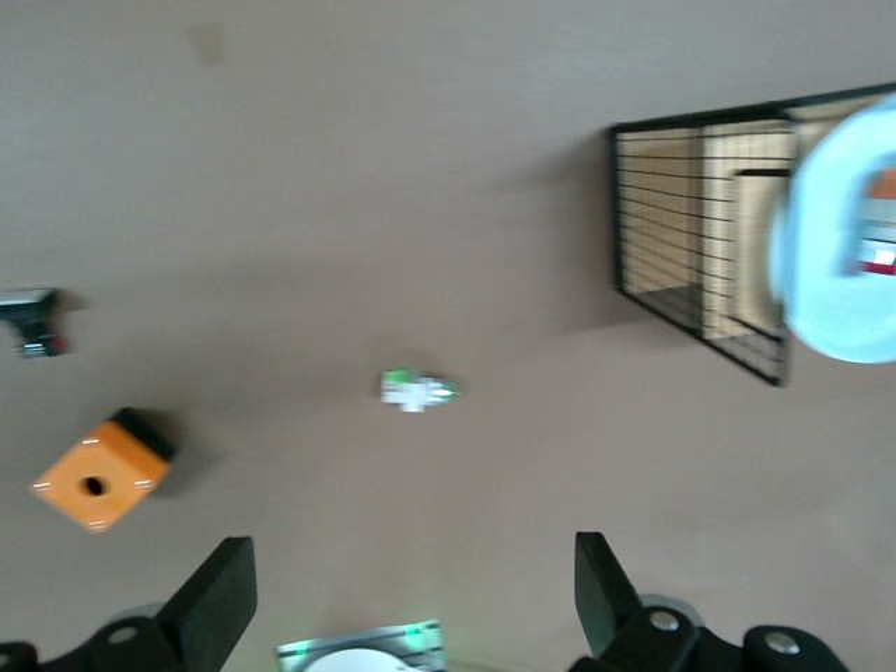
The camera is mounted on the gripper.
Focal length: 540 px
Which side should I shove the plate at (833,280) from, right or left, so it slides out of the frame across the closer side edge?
left
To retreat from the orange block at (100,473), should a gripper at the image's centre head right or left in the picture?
right
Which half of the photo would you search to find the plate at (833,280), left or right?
right
